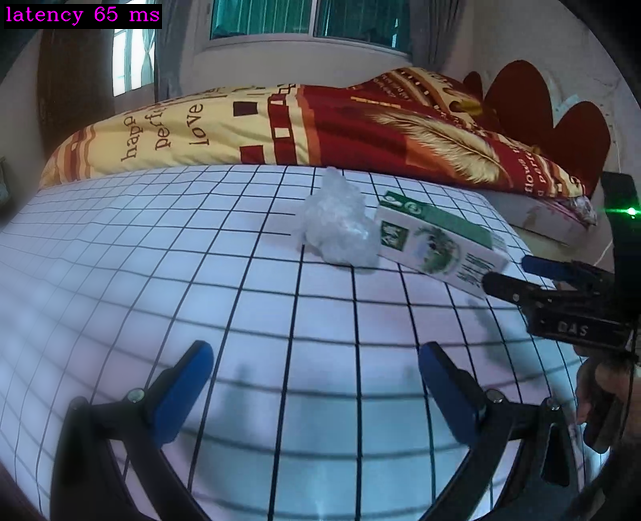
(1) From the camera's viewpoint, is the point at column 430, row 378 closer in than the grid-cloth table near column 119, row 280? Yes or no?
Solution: Yes.
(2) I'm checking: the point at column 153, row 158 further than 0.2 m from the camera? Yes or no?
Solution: Yes.
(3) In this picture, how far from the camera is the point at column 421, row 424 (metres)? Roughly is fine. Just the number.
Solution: 0.12
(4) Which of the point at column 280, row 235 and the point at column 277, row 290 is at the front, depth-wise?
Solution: point at column 277, row 290
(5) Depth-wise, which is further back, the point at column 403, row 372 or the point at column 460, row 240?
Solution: point at column 460, row 240
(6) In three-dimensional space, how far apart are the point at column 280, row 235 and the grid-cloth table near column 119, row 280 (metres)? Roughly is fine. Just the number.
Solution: 0.17
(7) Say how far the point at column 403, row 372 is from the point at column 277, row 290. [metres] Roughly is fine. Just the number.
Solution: 0.11
